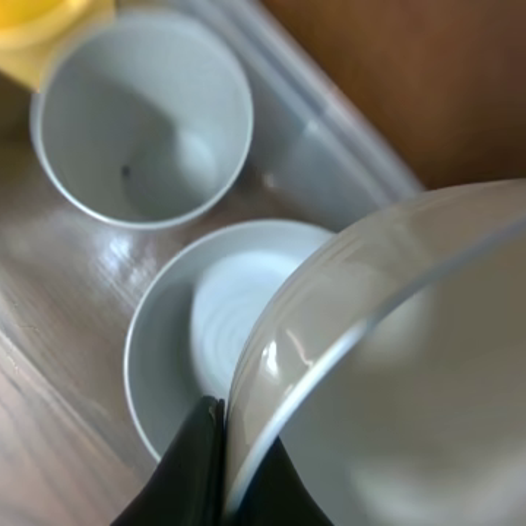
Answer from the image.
Ignore everything else; how wide is the white cup at (143, 101)? In inches, please. Return JSON.
Answer:
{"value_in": 3.0}
So how far away from us is the white cup at (143, 101) in this picture? In inches, please. Return JSON.
Answer:
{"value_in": 8.0}
